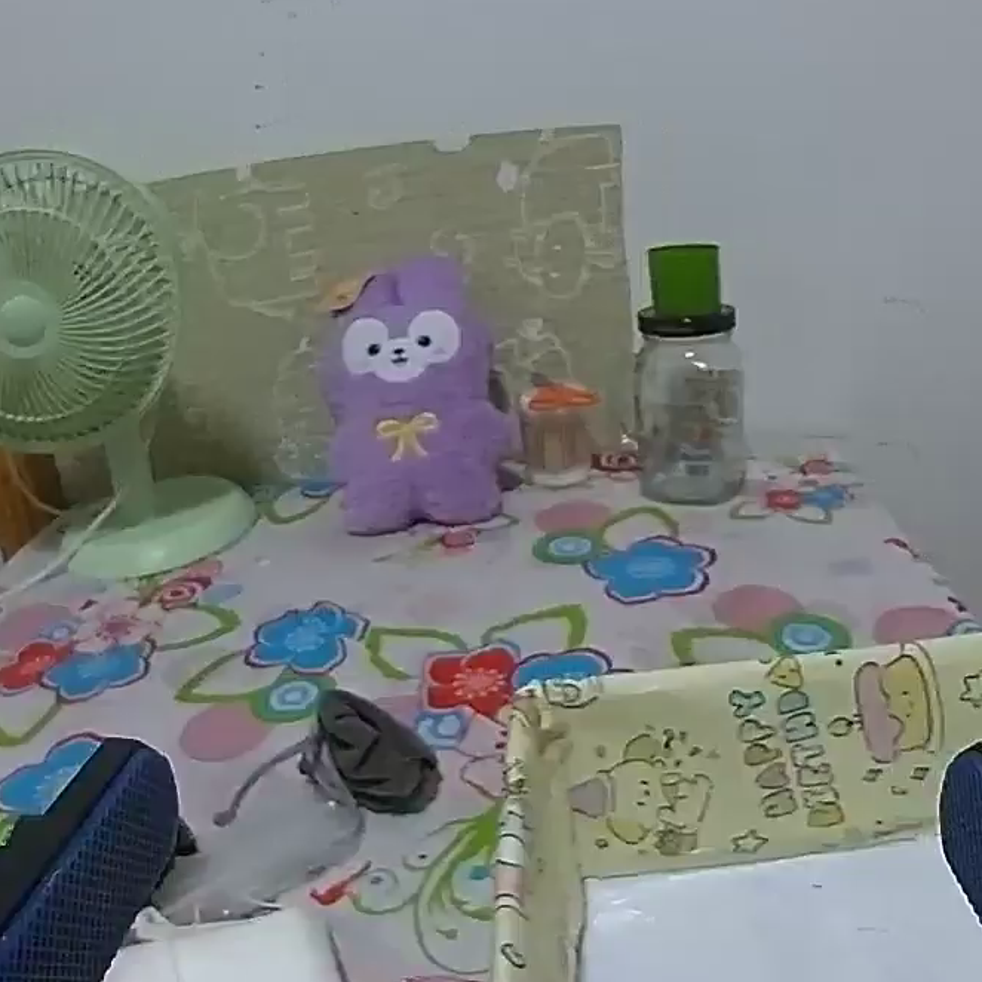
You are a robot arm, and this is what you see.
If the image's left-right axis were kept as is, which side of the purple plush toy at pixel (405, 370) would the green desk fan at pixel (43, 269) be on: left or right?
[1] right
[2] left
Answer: 2
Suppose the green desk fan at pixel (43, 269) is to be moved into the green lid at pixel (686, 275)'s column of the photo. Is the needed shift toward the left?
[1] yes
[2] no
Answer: 2
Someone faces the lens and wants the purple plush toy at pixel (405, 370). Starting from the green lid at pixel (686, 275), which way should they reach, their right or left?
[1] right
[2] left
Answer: 1
